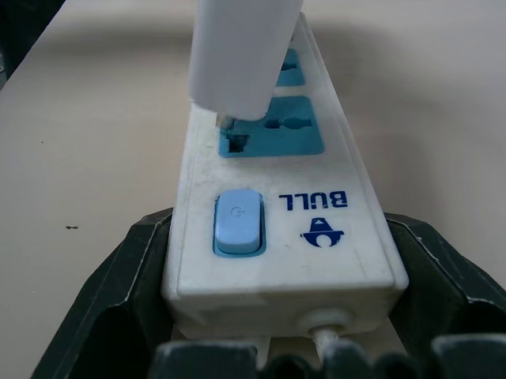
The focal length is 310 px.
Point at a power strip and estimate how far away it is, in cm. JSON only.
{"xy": [277, 237], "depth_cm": 7.2}
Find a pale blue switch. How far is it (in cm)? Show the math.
Position in the image: (237, 221)
Edges: (214, 222), (264, 222)
Size in the image = 264 - 214 = 50 px
Actual size ≈ 1.2 cm
Depth = focal length × actual size / size in the image = 310 × 1.2 / 50 = 7.4 cm
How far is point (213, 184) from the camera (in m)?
0.083
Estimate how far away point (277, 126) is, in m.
0.099
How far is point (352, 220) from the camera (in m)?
0.074
